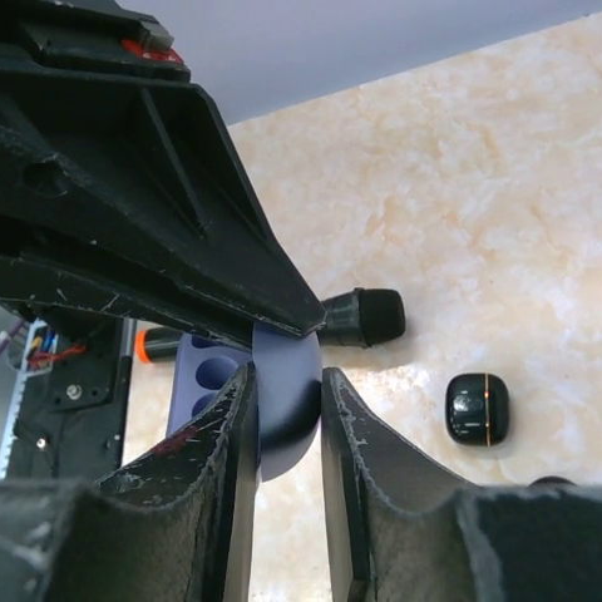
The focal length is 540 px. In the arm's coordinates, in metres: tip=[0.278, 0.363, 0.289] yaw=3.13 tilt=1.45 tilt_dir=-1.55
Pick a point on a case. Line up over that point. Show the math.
Case: pixel (286, 408)
Spot straight below the gripper: (292, 379)
Error right in the image ≈ 0.000 m
Error up in the image ≈ -0.011 m
Image right, in the arm's axes = (cos(yaw), sin(yaw)) = (cos(3.13), sin(3.13)) = (-1.000, 0.012)
Image up, in the arm's axes = (-sin(yaw), cos(yaw)) = (-0.012, -1.000)
Move = error right * image right + error up * image up = 0.000 * (-1.000, 0.012) + (-0.011) * (-0.012, -1.000) = (0.000, 0.011) m
Goal = tip + move = (0.278, 0.363) + (0.000, 0.011) = (0.278, 0.374) m
Distance to move = sqrt(0.000^2 + 0.011^2) = 0.011 m
Lined up before the move (within 0.02 m)? 0.011 < 0.02, so yes
